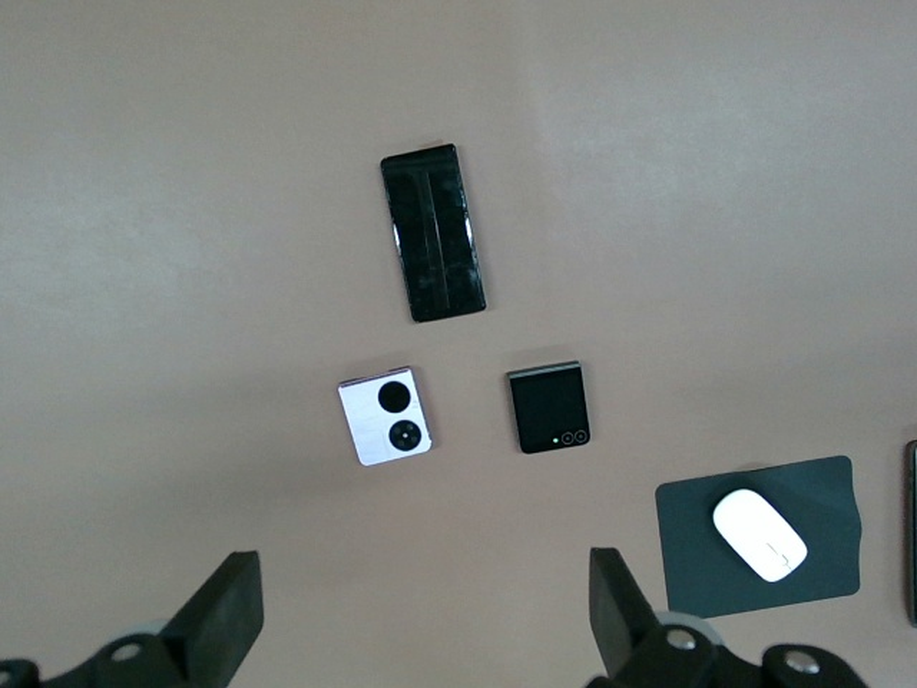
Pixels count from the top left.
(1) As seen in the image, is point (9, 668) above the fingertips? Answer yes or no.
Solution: No.
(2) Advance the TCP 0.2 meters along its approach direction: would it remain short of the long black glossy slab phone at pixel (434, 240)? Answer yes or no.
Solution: Yes
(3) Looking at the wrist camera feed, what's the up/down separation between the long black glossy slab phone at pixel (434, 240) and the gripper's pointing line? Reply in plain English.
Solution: 0.134 meters up in the tool frame.
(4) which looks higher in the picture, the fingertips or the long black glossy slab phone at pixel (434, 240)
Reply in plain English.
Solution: In the picture, the long black glossy slab phone at pixel (434, 240) appears higher than the fingertips.
